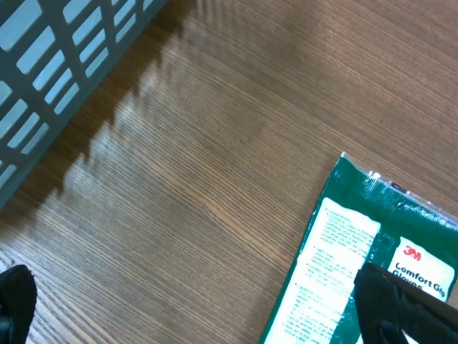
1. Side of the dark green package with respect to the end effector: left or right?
Right
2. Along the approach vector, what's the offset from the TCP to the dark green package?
Approximately 14.9 centimeters
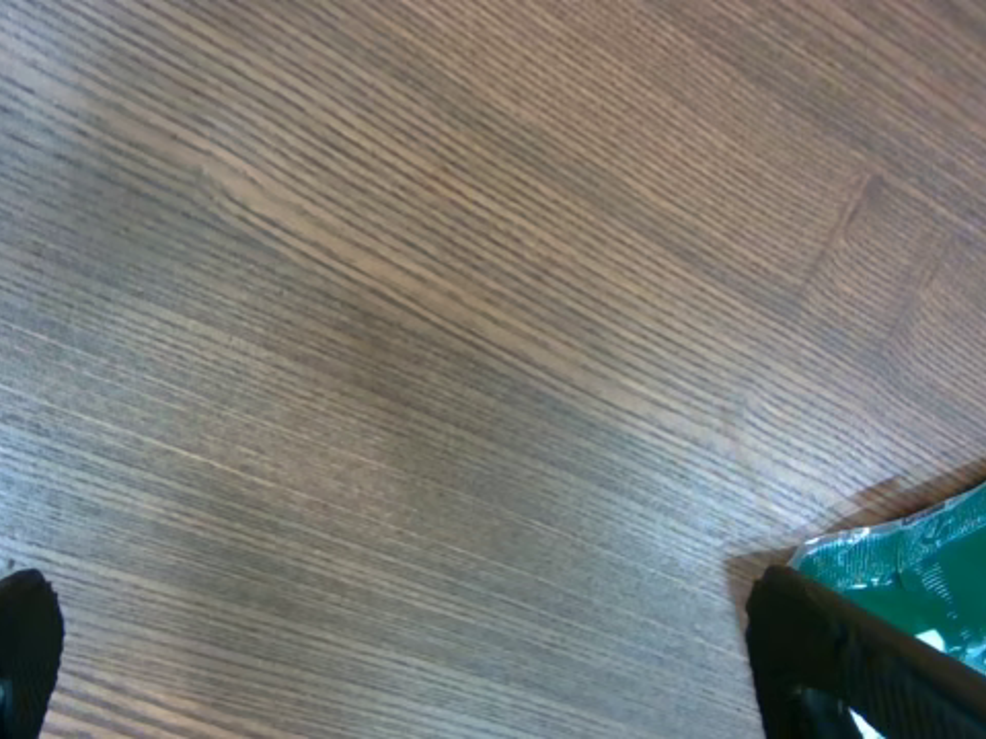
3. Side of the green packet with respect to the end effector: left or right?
Right
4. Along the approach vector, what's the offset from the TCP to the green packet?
Approximately 9.7 centimeters
